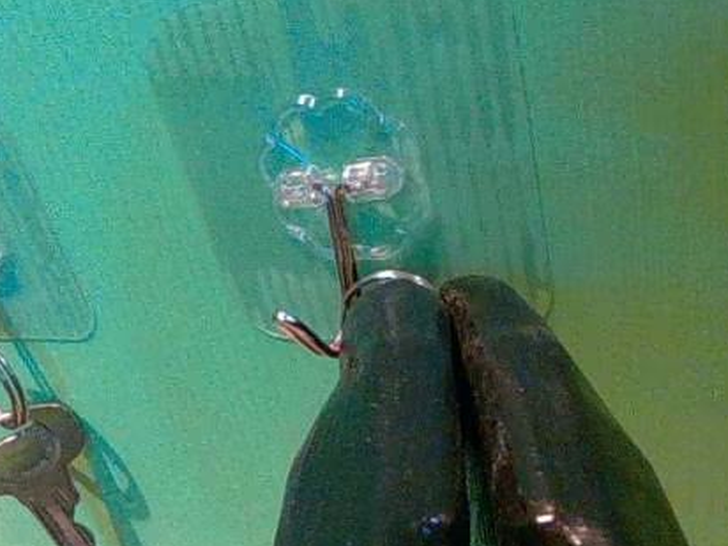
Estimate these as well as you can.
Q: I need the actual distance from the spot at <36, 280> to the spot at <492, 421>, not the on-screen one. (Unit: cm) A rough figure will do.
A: 11 cm.
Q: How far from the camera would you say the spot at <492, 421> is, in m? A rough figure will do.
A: 0.07 m.
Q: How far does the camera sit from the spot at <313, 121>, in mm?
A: 100 mm.
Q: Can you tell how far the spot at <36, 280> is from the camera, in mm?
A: 142 mm.
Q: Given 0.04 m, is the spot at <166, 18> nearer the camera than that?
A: No.
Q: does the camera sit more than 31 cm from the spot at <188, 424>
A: No.
